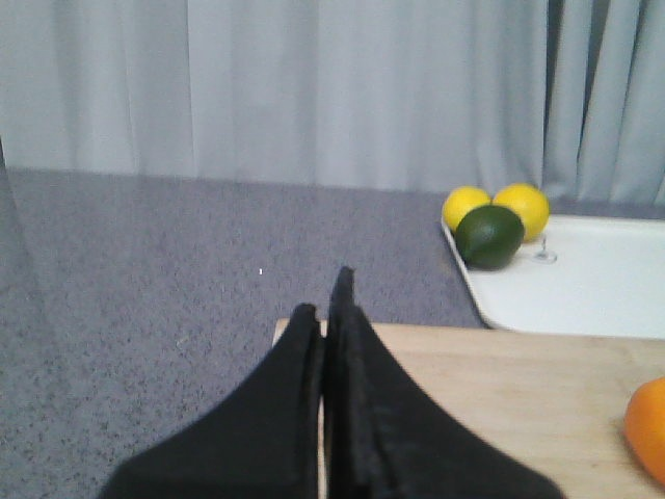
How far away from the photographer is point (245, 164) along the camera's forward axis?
0.776 metres

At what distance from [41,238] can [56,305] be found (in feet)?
0.504

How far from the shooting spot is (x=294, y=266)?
54.7 centimetres

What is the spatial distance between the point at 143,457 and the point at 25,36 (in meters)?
0.817

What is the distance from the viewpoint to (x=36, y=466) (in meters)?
0.309

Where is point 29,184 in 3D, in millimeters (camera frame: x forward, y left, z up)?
(731, 432, 60)

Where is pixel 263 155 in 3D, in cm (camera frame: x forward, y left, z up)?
(76.9, 10.6, 10.7)

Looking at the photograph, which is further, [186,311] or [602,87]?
[602,87]

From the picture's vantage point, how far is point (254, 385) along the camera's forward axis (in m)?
0.083

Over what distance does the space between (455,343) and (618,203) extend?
0.512 m

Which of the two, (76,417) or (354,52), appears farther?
(354,52)

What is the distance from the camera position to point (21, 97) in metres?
0.744

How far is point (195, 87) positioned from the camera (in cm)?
72.9

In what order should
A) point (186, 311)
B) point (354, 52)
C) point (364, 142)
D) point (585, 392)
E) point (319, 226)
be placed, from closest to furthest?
point (585, 392)
point (186, 311)
point (319, 226)
point (354, 52)
point (364, 142)

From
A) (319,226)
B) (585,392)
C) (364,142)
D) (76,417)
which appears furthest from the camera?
(364,142)

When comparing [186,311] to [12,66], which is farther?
[12,66]

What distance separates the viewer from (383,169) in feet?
2.548

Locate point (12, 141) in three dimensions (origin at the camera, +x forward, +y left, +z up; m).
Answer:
(0.774, 0.483, 0.127)

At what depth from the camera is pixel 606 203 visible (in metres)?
0.776

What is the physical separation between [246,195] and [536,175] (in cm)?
43.0

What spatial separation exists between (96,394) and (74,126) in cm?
52.1

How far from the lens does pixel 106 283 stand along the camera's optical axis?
501mm

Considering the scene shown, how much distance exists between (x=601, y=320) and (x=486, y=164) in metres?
0.340
